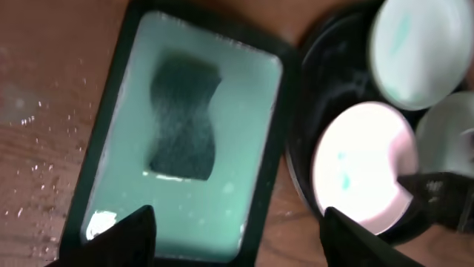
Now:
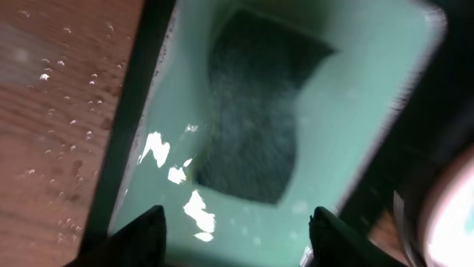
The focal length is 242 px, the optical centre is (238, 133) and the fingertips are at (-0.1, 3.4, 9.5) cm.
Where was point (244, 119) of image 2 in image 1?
[176, 123]
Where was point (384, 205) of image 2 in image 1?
[277, 169]
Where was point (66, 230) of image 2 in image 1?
[40, 241]
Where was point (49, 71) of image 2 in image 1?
[38, 112]
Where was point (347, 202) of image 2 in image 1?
[258, 176]
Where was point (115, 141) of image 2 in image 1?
[90, 154]
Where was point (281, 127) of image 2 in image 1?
[200, 127]
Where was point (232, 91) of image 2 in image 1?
[167, 107]
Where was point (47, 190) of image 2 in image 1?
[28, 204]
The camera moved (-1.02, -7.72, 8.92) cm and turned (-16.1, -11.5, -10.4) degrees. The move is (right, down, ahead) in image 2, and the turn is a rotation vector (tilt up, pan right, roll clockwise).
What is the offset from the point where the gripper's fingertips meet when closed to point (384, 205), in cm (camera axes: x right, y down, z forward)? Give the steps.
In image 1: (277, 169)
Lens distortion: small
With the camera's turn undone = (277, 169) rotated by (16.1, 11.5, 10.4) degrees = (328, 112)
Parallax in y = 112 - 205 = -93 px
Pixels from centre = 112 - 133 = -21 px
Depth = (focal length · move down - pixels from centre · move ahead) / parallax = (242 · (-7.72) - (-21) · 8.92) / (-93) = (-1868.24 - (-187.32)) / (-93) = -1680.92 / (-93) = 18.1 cm
Right of the camera ≈ 11.1 cm
Down from the camera ≈ 5.5 cm
Offset = (right, down, depth) - fingertips = (11.1, 5.5, 18.1) - (-0.1, 3.4, 9.5) = (11.2, 2.1, 8.6) cm
If I closed now, would that point be between the fingertips? no
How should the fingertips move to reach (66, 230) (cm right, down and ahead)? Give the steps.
In image 1: (40, 241)
Lens distortion: small
With the camera's turn undone = (40, 241) rotated by (16.1, 11.5, 10.4) degrees = (111, 133)
Parallax in y = 133 - 230 = -97 px
Pixels from centre = 133 - 133 = 0 px
Depth = (focal length · move down - pixels from centre · move ahead) / parallax = (242 · (-7.72) - 0 · 8.92) / (-97) = (-1868.24 - 0) / (-97) = -1868.24 / (-97) = 19.3 cm
Right of the camera ≈ -14.0 cm
Down from the camera ≈ 7.8 cm
Offset = (right, down, depth) - fingertips = (-14.0, 7.8, 19.3) - (-0.1, 3.4, 9.5) = (-13.9, 4.4, 9.8) cm
If I closed now, would that point be between the fingertips? no
